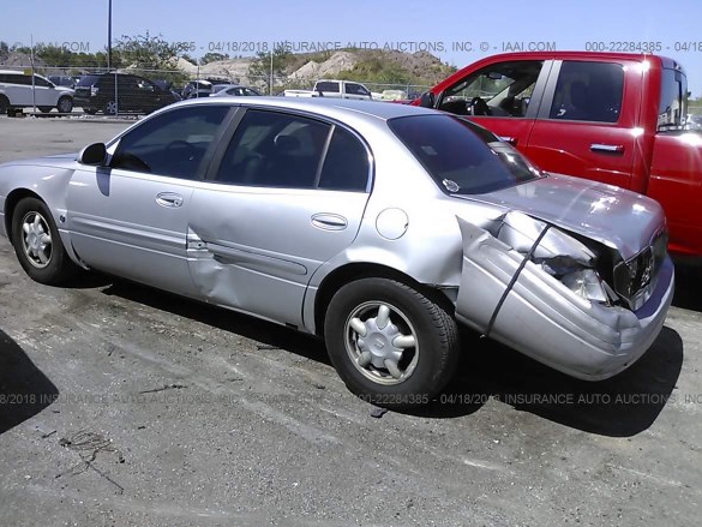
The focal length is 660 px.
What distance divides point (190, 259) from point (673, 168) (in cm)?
357

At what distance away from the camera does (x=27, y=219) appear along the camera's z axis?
5182 millimetres

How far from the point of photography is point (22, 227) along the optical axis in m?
5.22

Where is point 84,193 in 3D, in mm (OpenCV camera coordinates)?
(-1893, -495, 4676)

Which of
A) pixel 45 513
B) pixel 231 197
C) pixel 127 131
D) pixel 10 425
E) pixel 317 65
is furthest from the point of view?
pixel 317 65

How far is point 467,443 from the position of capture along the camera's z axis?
3.29m

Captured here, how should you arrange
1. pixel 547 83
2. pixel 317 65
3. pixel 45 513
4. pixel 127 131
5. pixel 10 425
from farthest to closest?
pixel 317 65 → pixel 547 83 → pixel 127 131 → pixel 10 425 → pixel 45 513

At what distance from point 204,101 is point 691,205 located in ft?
11.7

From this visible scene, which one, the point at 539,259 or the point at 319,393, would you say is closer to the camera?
the point at 539,259

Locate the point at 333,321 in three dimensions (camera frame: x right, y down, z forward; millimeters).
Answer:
(-99, 315, 3624)

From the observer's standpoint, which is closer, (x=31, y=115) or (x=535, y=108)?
(x=535, y=108)

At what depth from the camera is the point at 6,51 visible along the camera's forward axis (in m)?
60.3

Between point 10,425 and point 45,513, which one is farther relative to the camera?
point 10,425

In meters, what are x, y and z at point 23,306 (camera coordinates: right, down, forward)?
(-2.39, 0.31, 4.80)

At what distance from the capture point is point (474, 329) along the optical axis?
3.25 m

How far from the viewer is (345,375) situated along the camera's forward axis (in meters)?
3.67

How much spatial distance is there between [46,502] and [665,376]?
3548 mm

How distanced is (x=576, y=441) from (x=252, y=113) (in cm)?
266

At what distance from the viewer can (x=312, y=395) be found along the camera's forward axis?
3712 millimetres

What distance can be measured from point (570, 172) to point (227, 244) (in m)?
3.01

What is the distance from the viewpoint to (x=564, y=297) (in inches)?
120

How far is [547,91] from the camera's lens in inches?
223

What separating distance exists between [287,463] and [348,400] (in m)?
0.70
